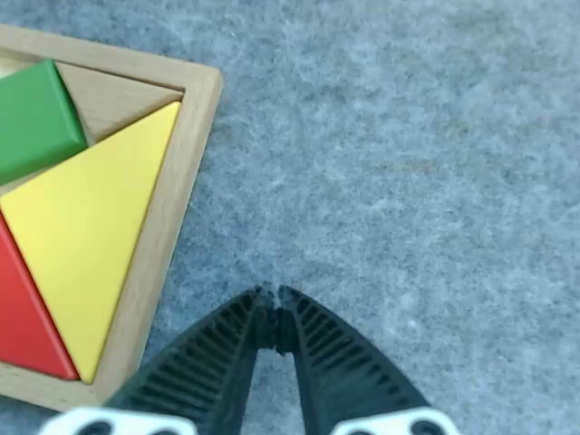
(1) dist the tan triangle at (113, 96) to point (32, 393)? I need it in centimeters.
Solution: ~9.9 centimeters
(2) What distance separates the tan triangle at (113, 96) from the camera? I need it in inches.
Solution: Approximately 5.6 inches.
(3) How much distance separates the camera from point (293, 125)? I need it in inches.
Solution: That's 5.8 inches.
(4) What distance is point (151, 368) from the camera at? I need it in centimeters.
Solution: Somewhere near 8.9 centimeters.
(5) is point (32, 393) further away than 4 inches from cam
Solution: yes
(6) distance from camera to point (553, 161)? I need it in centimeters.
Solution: About 14.5 centimeters from the camera.
